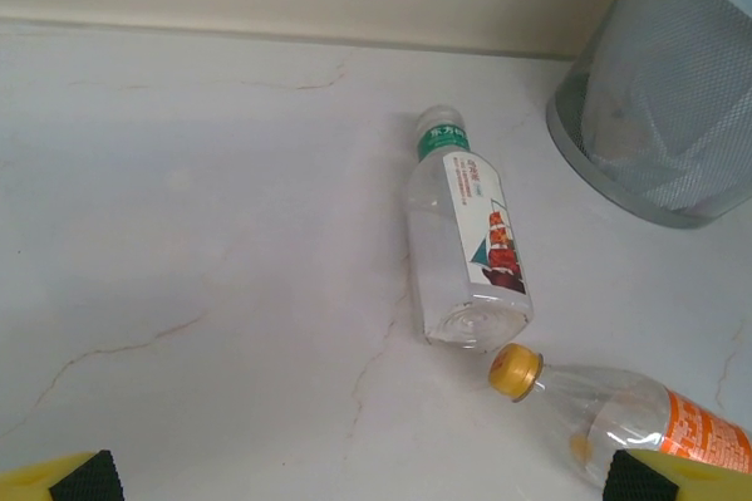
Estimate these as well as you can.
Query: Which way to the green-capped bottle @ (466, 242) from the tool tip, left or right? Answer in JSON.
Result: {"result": "right"}
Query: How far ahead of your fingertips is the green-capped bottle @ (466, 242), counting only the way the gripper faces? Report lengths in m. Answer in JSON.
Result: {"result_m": 0.205}
